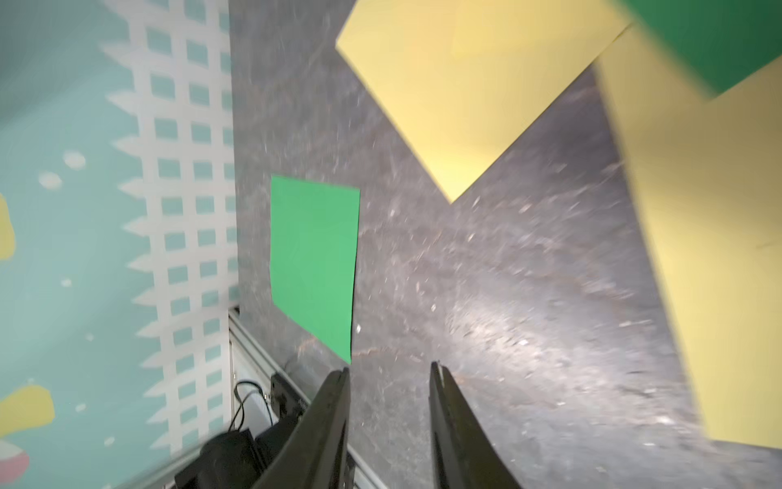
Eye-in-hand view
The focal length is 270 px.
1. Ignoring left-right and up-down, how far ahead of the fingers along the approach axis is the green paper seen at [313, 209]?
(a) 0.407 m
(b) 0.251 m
(b) 0.251 m
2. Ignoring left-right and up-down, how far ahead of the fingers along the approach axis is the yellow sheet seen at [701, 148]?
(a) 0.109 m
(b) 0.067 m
(b) 0.067 m
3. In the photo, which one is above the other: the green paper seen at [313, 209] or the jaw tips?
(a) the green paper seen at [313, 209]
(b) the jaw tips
(a) the green paper seen at [313, 209]
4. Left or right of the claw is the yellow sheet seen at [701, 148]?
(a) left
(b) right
(b) right
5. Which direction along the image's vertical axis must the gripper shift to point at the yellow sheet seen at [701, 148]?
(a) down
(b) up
(b) up
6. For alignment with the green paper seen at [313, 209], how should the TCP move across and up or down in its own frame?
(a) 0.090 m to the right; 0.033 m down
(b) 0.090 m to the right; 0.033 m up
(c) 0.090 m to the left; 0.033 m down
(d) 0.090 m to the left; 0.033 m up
(c) 0.090 m to the left; 0.033 m down
